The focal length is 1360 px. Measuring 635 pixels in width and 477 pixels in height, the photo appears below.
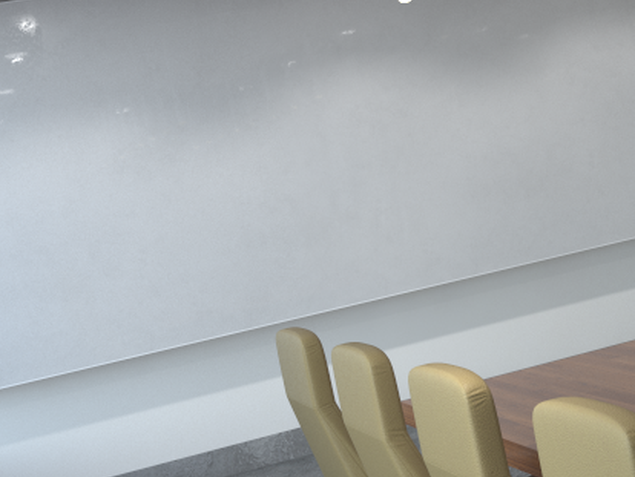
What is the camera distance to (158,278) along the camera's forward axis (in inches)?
362

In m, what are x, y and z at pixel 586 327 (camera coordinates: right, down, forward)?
(2.03, 0.67, 10.22)

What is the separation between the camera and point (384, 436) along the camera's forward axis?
3934 millimetres

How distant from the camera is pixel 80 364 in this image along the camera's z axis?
907cm

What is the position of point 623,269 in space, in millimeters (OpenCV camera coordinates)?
(2333, 233, 10291)

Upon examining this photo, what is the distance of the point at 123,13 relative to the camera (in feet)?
30.0

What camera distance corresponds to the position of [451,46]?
31.9 ft

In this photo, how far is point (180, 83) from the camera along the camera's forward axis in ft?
30.3

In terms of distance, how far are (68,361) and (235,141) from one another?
6.04 feet

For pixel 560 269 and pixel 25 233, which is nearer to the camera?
pixel 25 233

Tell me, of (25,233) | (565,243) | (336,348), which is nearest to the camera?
(336,348)

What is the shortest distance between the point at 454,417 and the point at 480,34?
270 inches

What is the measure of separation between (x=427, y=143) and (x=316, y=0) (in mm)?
1276

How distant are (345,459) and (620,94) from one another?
607 centimetres

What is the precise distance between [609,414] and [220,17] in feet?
23.5

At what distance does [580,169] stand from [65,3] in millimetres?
3876

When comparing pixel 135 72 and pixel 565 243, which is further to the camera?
pixel 565 243

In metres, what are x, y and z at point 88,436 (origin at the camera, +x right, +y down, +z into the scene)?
(-1.54, 1.33, 9.29)

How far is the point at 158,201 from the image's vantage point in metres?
9.20

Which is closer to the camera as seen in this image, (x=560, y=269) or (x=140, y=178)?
(x=140, y=178)

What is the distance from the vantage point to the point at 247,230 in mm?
9355

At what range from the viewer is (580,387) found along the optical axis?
538 centimetres

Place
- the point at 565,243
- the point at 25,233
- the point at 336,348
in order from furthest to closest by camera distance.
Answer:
the point at 565,243, the point at 25,233, the point at 336,348
